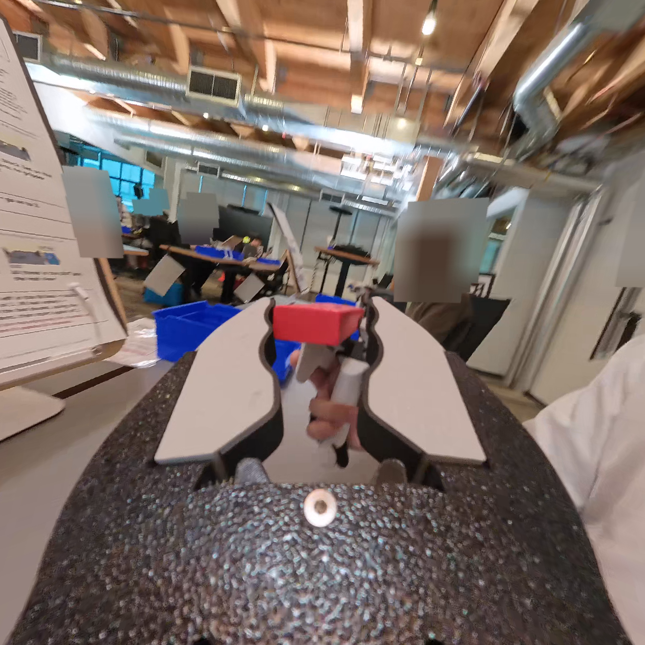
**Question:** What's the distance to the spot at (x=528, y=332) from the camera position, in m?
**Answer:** About 3.534m.

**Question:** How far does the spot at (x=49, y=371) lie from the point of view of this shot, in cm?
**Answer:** Depth: 29.6cm.

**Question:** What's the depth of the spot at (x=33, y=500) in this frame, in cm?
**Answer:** It's 25.4cm away.

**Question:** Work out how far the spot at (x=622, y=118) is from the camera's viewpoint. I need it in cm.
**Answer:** The depth is 261.9cm.

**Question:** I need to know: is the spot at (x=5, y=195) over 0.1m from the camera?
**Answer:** Yes

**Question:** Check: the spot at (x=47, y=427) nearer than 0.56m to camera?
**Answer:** Yes

